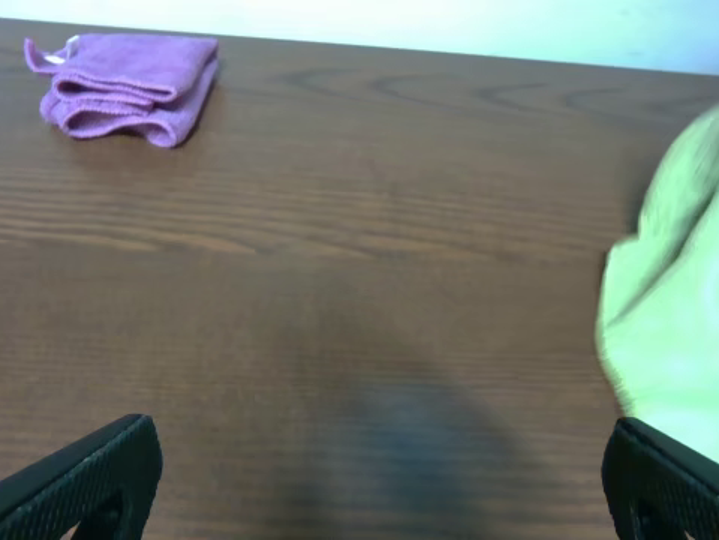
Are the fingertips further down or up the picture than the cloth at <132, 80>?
down
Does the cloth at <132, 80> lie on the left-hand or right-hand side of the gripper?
left
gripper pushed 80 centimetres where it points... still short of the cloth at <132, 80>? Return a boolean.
false
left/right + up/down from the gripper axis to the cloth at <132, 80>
left by 18.6 centimetres and up by 4.1 centimetres
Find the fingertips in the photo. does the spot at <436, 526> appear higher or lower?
lower
